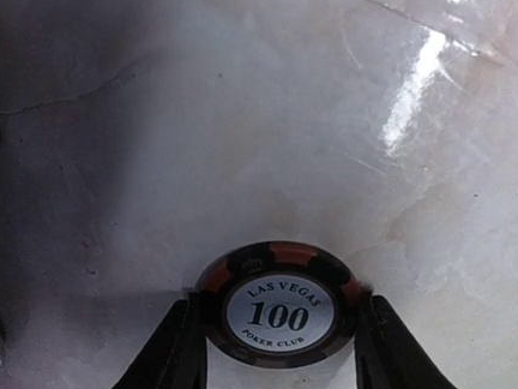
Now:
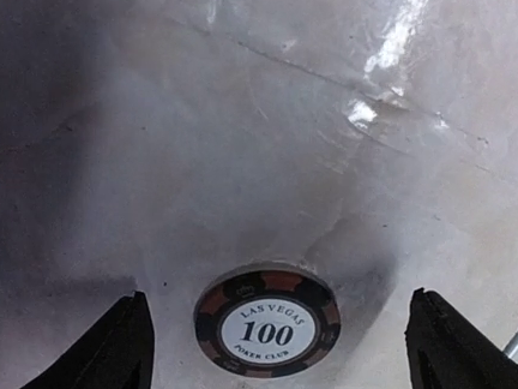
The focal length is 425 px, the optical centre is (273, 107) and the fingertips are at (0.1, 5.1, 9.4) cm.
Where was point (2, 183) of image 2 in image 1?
[47, 139]
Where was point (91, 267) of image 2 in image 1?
[145, 239]
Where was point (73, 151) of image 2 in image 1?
[135, 102]
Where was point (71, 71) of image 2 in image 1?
[139, 9]
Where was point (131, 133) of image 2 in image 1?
[205, 81]
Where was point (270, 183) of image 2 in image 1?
[359, 142]
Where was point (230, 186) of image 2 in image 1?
[315, 145]
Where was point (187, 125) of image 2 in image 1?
[270, 72]
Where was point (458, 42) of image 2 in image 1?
out of view
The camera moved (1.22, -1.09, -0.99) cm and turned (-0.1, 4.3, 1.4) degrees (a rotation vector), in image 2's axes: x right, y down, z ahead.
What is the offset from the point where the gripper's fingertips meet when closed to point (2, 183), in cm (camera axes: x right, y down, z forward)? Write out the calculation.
Match in image 1: (47, 139)
Lens distortion: too large to triangulate
Depth by eye ≈ 9.2 cm
Right of the camera ≈ -6.9 cm
Down from the camera ≈ 1.9 cm
Offset = (right, down, depth) - fingertips = (-6.9, 1.9, 9.2) - (0.1, 5.1, 9.4) = (-7.0, -3.2, -0.2) cm
Would closing now pinch that exact spot? no
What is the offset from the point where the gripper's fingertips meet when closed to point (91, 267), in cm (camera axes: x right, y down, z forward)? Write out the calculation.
Match in image 1: (145, 239)
Lens distortion: too large to triangulate
Depth by eye ≈ 9.9 cm
Right of the camera ≈ -4.8 cm
Down from the camera ≈ 4.2 cm
Offset = (right, down, depth) - fingertips = (-4.8, 4.2, 9.9) - (0.1, 5.1, 9.4) = (-4.9, -0.9, 0.5) cm
Would closing now pinch that exact spot? maybe
